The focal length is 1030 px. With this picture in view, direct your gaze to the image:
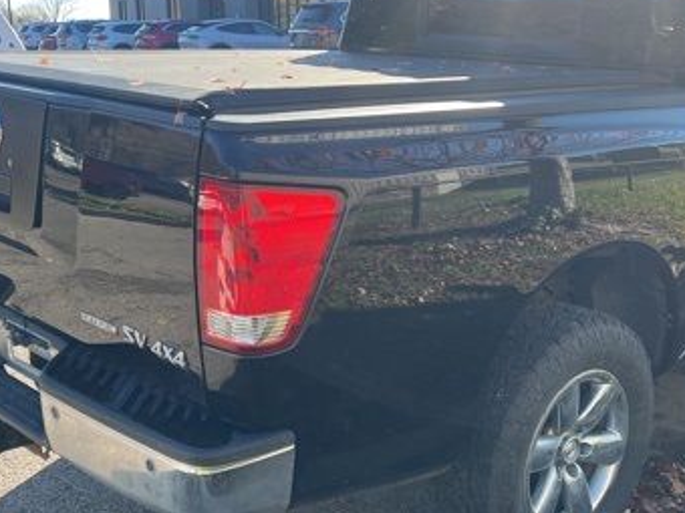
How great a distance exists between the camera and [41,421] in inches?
117

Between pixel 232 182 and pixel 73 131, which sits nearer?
pixel 232 182

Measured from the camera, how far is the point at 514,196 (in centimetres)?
282

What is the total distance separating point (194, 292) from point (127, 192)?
0.33 meters

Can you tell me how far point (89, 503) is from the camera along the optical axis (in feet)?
13.1

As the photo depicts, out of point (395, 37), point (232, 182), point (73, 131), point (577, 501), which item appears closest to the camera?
point (232, 182)

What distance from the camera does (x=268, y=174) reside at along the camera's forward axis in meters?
2.30

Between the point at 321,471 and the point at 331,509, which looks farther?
the point at 331,509

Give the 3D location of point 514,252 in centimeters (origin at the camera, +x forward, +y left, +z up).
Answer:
(285, -48, 1)

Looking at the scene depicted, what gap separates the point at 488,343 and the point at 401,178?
2.06 feet

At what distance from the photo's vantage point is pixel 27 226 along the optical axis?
9.79 ft

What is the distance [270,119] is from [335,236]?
0.30m

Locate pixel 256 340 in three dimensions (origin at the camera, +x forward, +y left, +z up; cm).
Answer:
(238, 19, -19)

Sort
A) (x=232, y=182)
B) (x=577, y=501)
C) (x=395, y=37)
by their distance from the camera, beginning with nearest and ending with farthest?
(x=232, y=182), (x=577, y=501), (x=395, y=37)

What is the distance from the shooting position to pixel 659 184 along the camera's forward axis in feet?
10.8

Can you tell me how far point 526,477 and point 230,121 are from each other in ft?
4.73

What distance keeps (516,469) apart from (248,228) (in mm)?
1220

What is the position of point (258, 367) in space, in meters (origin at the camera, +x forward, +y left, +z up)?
(2.40, 0.19, -0.26)

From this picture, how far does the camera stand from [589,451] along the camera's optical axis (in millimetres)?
3305

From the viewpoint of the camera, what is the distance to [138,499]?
2.52 m

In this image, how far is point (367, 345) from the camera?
2575mm

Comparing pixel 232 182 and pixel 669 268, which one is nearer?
pixel 232 182

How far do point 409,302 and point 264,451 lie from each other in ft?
1.73
